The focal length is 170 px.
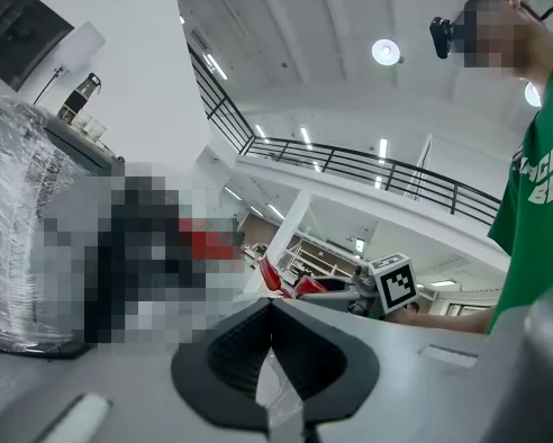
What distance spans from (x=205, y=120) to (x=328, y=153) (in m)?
2.952

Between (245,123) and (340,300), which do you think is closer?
(340,300)

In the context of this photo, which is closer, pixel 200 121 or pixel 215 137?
pixel 200 121

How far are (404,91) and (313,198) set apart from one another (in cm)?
389.8

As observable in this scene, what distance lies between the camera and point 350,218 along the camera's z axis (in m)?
4.147

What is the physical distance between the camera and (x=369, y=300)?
23.5cm

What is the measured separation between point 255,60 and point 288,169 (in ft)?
14.739

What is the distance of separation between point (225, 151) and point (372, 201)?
3.566 metres

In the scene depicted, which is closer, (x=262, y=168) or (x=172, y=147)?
(x=172, y=147)

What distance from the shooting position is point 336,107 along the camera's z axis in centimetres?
420.5

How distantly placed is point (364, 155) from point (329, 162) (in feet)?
2.523

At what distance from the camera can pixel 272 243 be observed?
322.7cm

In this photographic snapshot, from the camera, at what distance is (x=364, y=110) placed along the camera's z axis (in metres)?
3.850

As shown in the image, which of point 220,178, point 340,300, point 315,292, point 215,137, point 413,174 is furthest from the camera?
point 220,178

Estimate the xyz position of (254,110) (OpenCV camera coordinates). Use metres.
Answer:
(-0.795, -4.129, 5.626)

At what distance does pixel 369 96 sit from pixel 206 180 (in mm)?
5482

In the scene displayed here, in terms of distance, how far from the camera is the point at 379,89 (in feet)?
11.671

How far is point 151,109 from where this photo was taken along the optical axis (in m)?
1.447

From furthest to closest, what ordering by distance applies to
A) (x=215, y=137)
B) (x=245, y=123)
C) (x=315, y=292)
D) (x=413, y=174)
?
(x=245, y=123) → (x=215, y=137) → (x=413, y=174) → (x=315, y=292)

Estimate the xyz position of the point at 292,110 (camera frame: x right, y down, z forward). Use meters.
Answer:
(0.551, -3.612, 4.952)

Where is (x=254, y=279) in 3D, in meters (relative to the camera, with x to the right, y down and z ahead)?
(-0.406, 1.087, 3.077)

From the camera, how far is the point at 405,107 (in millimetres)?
3315

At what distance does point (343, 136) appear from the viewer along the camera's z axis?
5.405 meters
